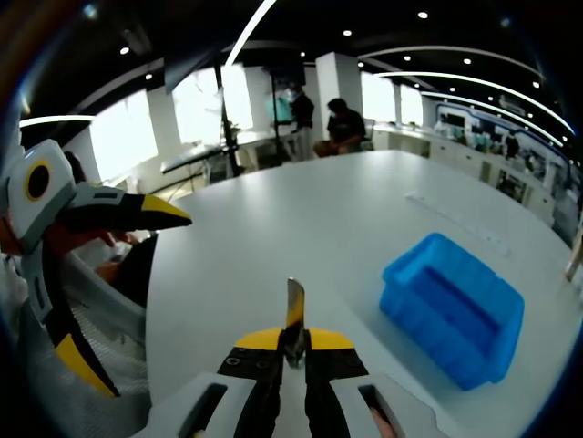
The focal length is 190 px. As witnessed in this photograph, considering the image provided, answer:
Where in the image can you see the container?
(452,310)

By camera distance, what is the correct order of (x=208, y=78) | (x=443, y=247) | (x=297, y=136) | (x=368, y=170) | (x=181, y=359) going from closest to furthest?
(x=181, y=359), (x=443, y=247), (x=368, y=170), (x=297, y=136), (x=208, y=78)

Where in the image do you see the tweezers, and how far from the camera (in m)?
[293, 310], 0.091 m

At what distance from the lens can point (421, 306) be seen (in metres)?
0.132

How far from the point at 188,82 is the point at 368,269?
3.942 metres

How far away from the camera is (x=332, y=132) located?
6.714 feet

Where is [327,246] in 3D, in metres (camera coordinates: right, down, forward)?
(0.051, 0.022, 0.291)

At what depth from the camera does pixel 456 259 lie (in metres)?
0.177

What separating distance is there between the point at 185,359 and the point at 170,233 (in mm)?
307

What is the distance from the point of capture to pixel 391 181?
50.8cm

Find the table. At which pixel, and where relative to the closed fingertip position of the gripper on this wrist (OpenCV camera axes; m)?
(364, 192), offset (0.171, -0.162, 0.325)

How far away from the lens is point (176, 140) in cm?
280.4

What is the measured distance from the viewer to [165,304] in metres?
0.212

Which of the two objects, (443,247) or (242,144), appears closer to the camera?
(443,247)

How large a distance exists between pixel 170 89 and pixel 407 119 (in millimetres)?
5493

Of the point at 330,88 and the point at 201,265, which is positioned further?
the point at 330,88

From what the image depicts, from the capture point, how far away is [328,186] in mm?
494

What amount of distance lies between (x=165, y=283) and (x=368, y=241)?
12.99 inches

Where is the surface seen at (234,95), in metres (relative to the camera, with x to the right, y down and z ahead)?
(-1.234, -2.830, 3.113)

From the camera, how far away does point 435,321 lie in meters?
0.118
